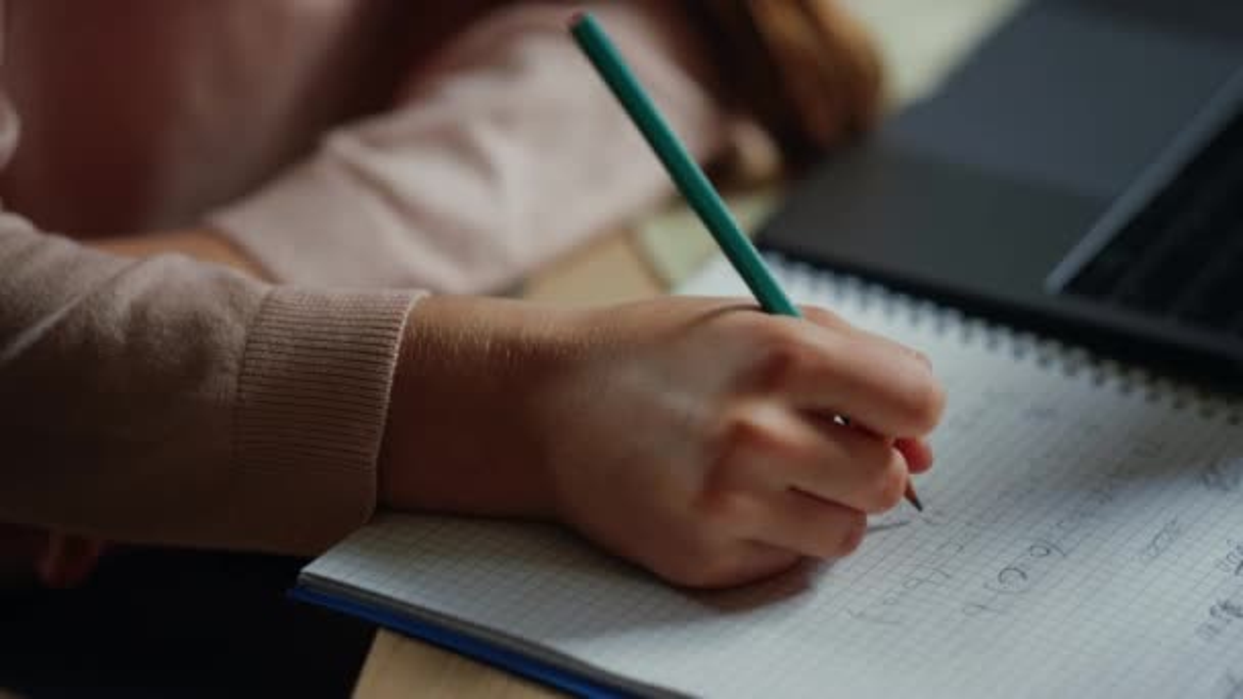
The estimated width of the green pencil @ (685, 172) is 0.8 cm.
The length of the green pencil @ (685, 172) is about 16.5 cm.
